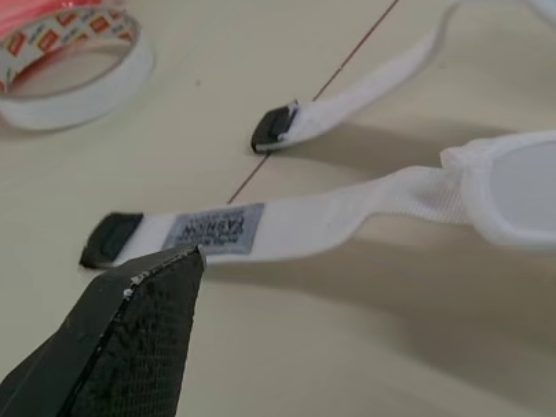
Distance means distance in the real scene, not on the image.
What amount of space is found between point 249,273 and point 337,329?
0.118ft

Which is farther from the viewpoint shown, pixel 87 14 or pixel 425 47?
pixel 87 14

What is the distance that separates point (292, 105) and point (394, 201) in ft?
0.264

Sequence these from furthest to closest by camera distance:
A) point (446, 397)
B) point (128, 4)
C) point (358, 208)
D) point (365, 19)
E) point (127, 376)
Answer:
point (128, 4), point (365, 19), point (358, 208), point (446, 397), point (127, 376)

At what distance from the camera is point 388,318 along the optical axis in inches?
5.59

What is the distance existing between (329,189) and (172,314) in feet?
0.345

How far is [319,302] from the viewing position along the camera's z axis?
15.1 centimetres

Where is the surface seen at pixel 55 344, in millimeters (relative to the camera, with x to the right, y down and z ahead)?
(-26, 16, 65)

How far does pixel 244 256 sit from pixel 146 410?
0.098 m

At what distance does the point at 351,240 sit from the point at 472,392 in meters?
0.058

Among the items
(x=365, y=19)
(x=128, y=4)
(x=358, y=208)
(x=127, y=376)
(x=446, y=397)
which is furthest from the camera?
(x=128, y=4)

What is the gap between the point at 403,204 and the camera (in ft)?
0.521

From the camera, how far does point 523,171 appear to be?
127mm

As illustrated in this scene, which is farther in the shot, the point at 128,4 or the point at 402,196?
the point at 128,4

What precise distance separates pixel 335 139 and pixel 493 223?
92mm

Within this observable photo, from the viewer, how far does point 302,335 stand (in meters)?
0.145

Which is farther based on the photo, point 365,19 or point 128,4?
point 128,4

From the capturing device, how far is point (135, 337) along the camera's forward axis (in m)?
0.072

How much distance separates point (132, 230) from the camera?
0.663 ft

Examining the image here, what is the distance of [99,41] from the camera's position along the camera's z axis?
0.331 metres

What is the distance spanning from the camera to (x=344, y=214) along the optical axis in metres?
0.168

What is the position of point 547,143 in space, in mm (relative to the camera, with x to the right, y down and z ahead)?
(69, -17, 132)

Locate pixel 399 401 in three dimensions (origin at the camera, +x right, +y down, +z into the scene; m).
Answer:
(0.029, 0.046, 0.126)
